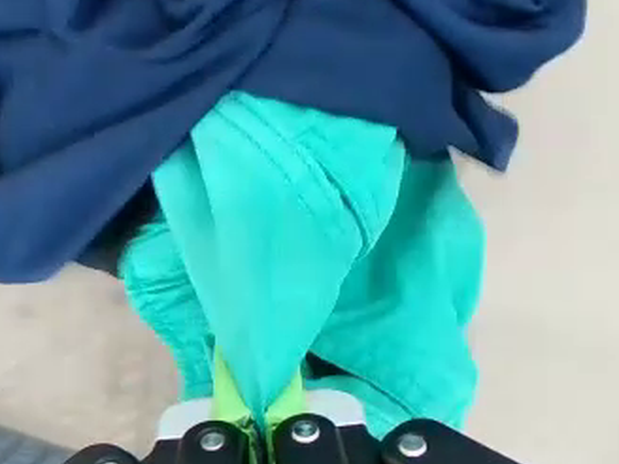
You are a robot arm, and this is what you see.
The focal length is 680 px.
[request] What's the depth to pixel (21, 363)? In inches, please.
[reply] 14.5 inches
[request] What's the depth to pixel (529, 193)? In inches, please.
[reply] 14.3 inches
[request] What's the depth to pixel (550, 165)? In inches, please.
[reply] 14.2 inches
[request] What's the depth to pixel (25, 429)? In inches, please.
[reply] 14.7 inches
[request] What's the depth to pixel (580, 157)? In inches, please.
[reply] 14.2 inches
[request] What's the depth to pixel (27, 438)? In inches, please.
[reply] 14.5 inches
